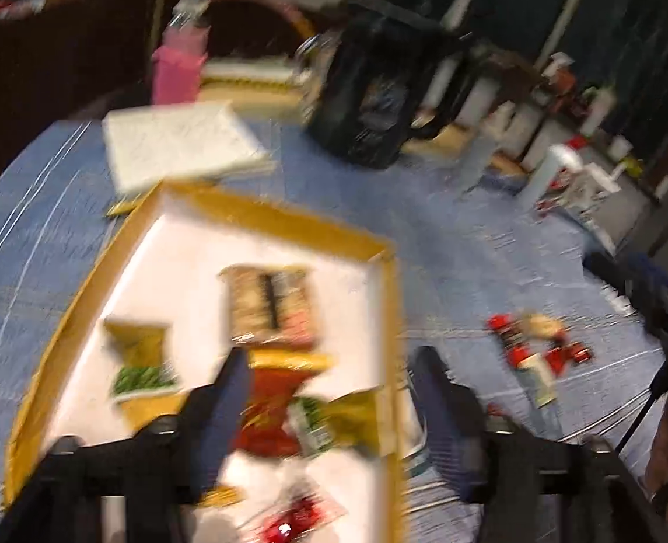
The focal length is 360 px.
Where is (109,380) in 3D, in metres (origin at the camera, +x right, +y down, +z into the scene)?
(-0.155, 0.077, 0.206)

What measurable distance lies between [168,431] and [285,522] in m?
0.157

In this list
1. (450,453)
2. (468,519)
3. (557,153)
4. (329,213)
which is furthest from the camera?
(557,153)

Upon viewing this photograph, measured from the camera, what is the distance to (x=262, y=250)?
1.108ft

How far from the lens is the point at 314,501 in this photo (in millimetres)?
193

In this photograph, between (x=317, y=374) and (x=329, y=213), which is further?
(x=329, y=213)

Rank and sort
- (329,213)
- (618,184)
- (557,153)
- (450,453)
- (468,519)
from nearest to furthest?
(450,453)
(468,519)
(329,213)
(557,153)
(618,184)

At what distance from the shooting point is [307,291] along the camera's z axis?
0.300 m

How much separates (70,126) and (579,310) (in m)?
0.864

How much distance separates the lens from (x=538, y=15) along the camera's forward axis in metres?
1.134

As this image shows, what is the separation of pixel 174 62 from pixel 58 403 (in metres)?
0.495

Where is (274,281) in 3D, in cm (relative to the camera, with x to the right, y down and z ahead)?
(-4.9, 0.8, 29.3)

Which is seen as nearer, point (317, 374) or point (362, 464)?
point (362, 464)

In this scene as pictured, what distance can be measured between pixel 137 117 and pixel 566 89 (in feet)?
5.574

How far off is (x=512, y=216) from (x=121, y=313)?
61.8 centimetres

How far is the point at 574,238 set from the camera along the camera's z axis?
643 millimetres

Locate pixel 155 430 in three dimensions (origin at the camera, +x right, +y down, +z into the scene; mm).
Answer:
(-42, 38, 72)

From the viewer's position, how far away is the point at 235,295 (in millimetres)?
272

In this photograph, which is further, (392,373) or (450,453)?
(392,373)

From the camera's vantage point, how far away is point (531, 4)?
111.7cm

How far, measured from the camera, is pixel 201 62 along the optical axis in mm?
482

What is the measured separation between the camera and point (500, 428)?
0.074 m

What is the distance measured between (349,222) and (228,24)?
63.39 inches
